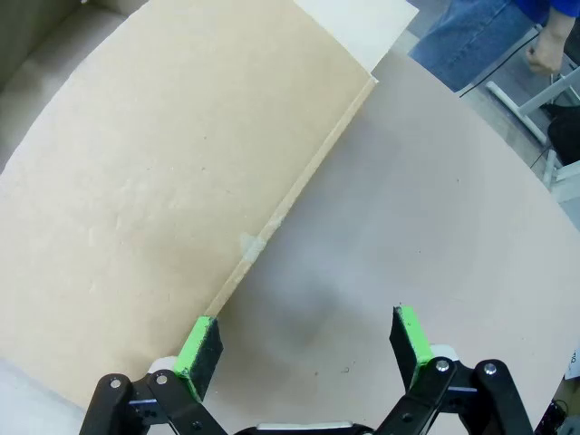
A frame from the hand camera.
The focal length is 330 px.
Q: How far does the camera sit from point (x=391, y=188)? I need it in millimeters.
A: 285 mm from the camera.
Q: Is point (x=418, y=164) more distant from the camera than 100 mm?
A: Yes.
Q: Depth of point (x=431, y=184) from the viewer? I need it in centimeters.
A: The camera is 29.2 cm from point (x=431, y=184).
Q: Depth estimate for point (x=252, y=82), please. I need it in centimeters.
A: Depth: 14.8 cm.
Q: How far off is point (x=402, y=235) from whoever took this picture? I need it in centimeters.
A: 28.0 cm from the camera.
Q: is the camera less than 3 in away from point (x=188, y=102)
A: No.
